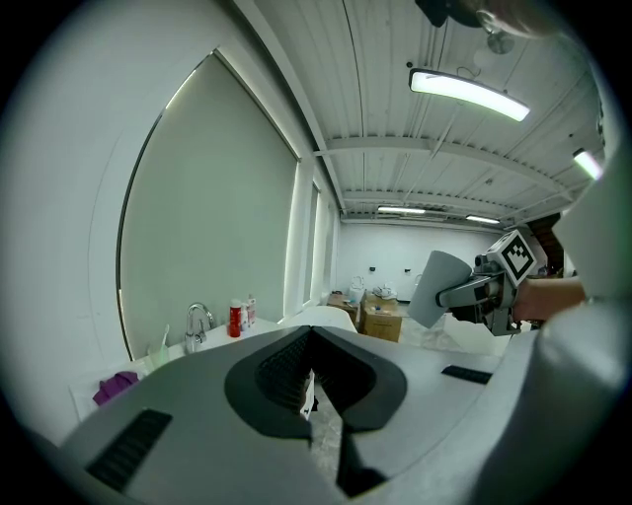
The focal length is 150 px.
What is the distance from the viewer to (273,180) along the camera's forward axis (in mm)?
1345

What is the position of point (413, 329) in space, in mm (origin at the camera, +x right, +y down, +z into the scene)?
(2092, 1646, 2628)

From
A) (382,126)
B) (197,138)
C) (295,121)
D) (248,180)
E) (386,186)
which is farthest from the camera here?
(386,186)

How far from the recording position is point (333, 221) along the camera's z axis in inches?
133.61

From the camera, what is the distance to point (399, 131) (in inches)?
56.33

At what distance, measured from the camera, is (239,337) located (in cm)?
71.5

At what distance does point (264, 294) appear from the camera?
1.337m

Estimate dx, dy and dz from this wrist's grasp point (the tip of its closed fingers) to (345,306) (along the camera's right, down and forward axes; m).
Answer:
(0.451, 0.763, 2.063)

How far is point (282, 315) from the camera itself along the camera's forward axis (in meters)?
1.725

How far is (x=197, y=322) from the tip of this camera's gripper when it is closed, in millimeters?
942

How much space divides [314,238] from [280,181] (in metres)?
1.365

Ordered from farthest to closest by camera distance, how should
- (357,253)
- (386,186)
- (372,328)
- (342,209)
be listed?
(357,253), (342,209), (386,186), (372,328)

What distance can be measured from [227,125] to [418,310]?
1.313 meters

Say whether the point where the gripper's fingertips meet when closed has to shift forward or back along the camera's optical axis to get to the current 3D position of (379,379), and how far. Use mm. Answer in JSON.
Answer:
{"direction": "back", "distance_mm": 63}

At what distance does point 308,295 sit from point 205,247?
2.052m

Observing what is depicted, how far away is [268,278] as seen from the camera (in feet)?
4.582

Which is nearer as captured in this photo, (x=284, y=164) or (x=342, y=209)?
(x=284, y=164)

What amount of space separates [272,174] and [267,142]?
1.002 ft

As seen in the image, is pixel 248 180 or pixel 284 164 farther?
pixel 284 164

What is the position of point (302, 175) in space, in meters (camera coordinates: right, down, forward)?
(-0.159, -1.012, 1.797)

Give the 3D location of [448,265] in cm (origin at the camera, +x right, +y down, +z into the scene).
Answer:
(19.8, 1.9, 17.7)

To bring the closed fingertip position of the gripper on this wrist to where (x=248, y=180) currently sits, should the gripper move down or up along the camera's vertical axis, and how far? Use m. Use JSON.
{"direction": "up", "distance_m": 0.616}

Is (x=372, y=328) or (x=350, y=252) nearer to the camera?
(x=372, y=328)

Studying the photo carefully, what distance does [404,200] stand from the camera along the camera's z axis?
299.3cm

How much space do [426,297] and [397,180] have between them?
10.315 feet

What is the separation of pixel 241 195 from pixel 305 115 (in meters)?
1.119

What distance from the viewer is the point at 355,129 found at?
1558 millimetres
